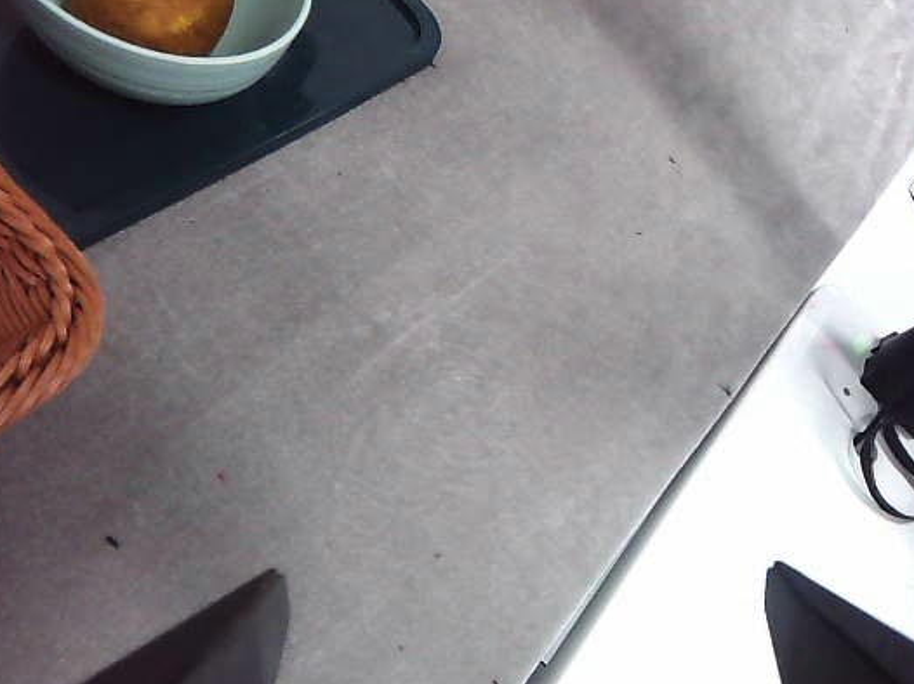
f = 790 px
- For the slowest grab of the bowl near [270, 7], should the gripper parked at the left or right edge of the picture be used?
A) right B) left
- A
- If the yellow fruit near [174, 16] were moved farther out on its current side of the gripper, which way would it go in the image, left or right?
A) right B) left
- B
- After a horizontal flip (left swapped with right), which half of the image would the yellow fruit near [174, 16] be in, left or right?
A) right B) left
- A
